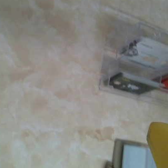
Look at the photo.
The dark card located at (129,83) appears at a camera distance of 29.8 centimeters.
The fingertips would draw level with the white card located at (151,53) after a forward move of 18.1 centimeters.
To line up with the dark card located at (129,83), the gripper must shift right.
